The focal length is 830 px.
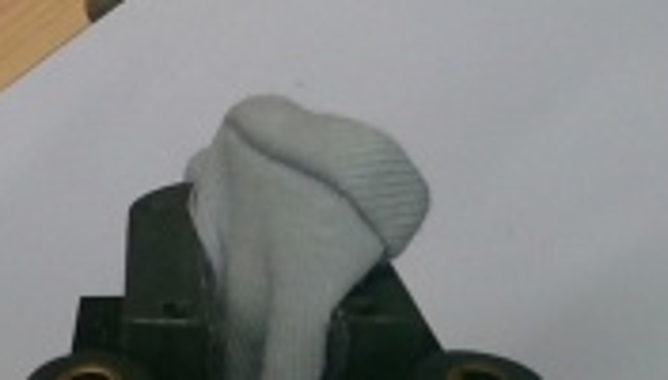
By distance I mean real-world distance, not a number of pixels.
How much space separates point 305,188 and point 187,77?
0.329 m

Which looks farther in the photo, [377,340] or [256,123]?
[256,123]

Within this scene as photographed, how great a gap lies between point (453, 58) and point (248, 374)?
1.153ft

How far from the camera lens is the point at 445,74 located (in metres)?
0.421

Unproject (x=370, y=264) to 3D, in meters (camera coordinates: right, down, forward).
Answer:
(0.003, 0.008, 0.093)

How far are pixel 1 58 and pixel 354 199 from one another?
0.394 meters

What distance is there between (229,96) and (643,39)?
0.652 ft

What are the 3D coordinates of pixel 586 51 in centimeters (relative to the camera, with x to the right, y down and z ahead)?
(11.6, -6.6, 43.1)

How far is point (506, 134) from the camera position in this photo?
1.342ft

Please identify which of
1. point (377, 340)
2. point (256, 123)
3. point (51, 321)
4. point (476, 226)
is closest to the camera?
point (377, 340)

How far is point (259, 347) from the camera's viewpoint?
9.0cm

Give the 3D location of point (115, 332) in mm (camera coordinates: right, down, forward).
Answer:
(-24, 16, 87)

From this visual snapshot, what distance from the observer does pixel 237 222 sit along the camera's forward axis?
0.098 metres

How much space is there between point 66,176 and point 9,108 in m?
0.051

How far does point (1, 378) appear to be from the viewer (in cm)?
34.2

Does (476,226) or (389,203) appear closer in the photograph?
(389,203)

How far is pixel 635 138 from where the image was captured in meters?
0.412

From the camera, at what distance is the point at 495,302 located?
1.229 ft

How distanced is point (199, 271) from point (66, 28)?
393mm

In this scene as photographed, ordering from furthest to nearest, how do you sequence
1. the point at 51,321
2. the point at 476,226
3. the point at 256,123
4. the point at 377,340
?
the point at 476,226
the point at 51,321
the point at 256,123
the point at 377,340

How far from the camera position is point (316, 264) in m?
0.089

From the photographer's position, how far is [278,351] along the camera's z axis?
3.42 inches
